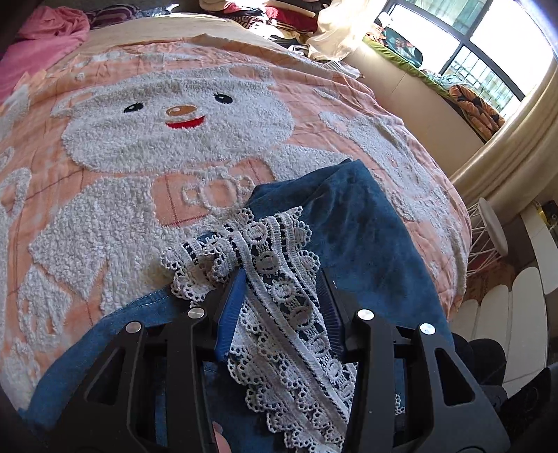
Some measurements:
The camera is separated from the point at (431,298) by 5.8 in.
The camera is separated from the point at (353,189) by 6.3 in.
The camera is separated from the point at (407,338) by 2.6 in.
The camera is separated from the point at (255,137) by 8.3 in.
